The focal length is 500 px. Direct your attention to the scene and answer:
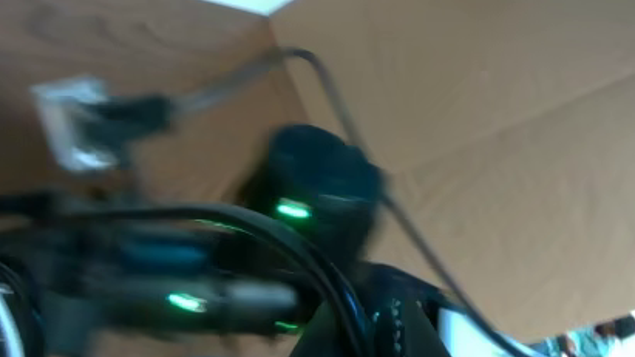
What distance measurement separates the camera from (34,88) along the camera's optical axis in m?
0.53

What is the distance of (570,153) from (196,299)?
78.2 centimetres

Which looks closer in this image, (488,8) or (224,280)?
(224,280)

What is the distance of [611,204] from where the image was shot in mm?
829

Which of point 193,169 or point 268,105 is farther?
point 268,105

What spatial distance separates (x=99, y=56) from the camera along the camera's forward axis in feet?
2.04

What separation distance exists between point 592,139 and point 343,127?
46.9 cm

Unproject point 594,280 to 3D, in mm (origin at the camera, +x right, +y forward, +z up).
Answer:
(496, 861, -184)

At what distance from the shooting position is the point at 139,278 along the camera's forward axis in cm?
24.6

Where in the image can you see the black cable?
(323, 289)

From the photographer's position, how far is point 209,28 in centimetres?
85.2

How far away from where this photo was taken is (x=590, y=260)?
85.8cm

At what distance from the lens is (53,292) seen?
222 mm

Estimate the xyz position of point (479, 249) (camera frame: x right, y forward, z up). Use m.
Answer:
(0.311, 0.942, -0.136)

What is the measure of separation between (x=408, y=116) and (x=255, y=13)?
375 mm

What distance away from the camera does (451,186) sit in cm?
94.5

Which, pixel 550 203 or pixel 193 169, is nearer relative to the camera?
pixel 193 169

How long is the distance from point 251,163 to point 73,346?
1.946ft
